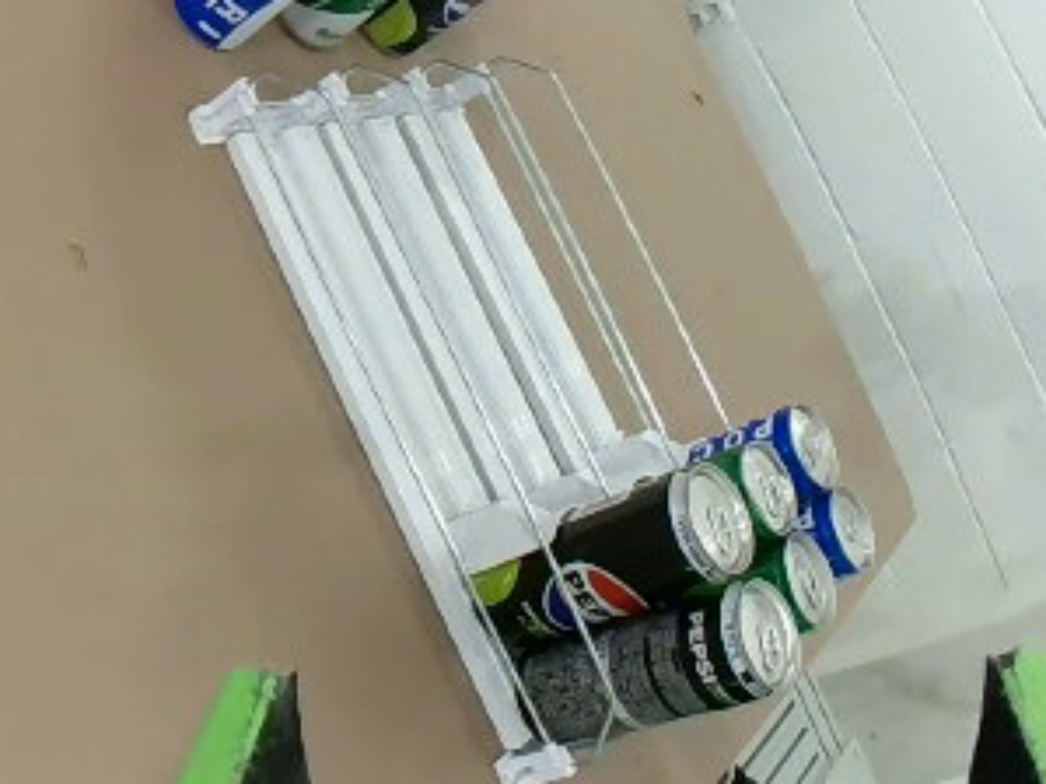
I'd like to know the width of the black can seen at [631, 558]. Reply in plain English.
Just about 5.4 centimetres.
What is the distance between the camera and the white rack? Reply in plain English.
70.1 centimetres, roughly.
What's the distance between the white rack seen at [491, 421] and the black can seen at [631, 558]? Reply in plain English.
~16.0 centimetres
